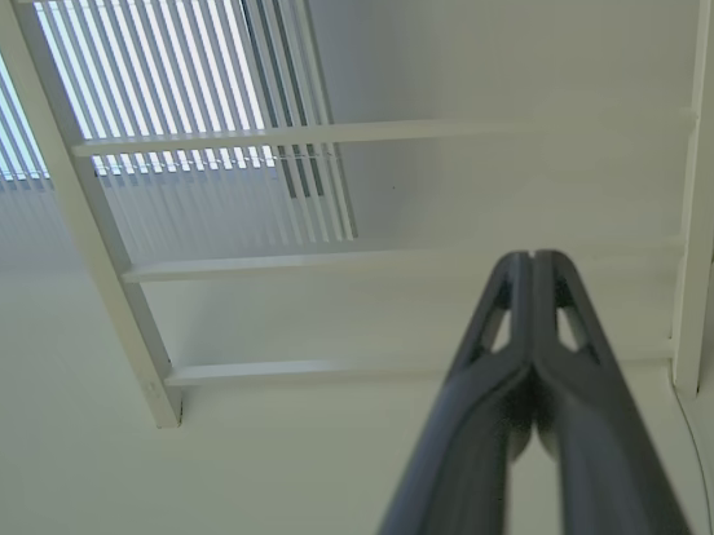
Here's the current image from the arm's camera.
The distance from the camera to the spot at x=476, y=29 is 874 mm.
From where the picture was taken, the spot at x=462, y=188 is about 1023 mm away.
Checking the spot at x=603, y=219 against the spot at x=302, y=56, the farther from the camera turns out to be the spot at x=603, y=219.
